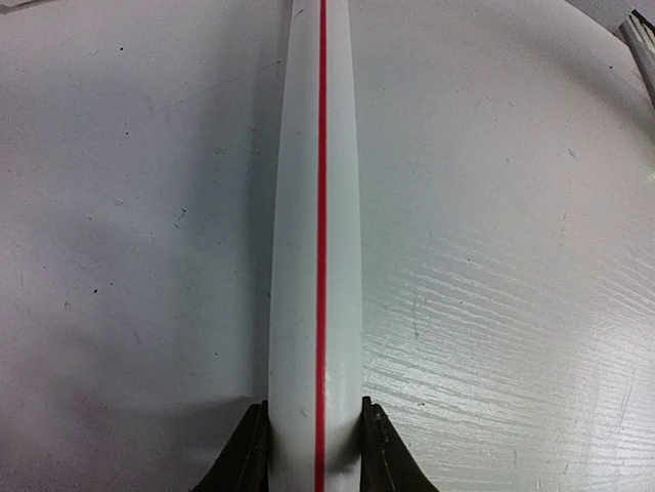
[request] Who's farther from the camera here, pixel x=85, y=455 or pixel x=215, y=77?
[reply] Pixel x=215, y=77
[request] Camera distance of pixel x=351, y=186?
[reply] About 11.0cm
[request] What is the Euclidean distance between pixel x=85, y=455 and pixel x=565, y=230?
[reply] About 21.4cm
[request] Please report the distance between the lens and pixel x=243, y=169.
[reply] About 12.3cm
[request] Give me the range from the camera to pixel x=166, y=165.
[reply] About 11.9cm
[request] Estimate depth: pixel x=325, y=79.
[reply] About 12.3cm
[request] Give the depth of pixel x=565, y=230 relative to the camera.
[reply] About 13.4cm
